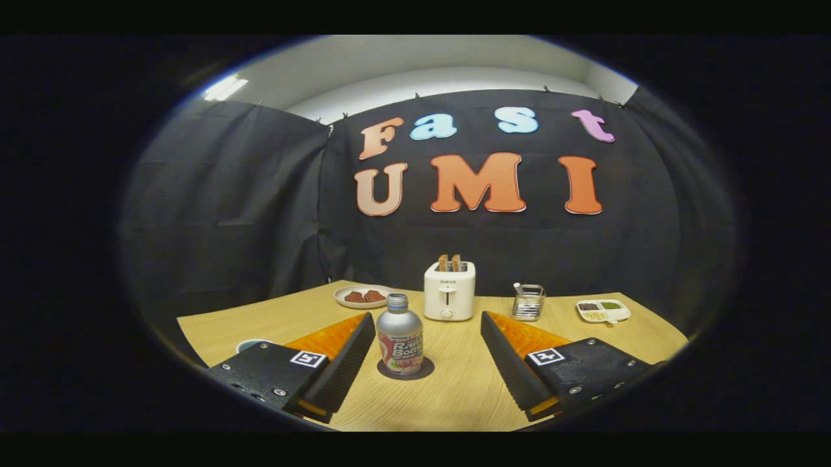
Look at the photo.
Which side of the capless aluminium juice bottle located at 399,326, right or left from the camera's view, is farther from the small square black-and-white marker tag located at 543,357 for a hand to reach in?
left
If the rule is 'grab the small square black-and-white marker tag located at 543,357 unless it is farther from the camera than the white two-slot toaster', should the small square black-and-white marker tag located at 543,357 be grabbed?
yes
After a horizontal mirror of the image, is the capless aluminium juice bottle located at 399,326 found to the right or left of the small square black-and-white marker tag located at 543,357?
right
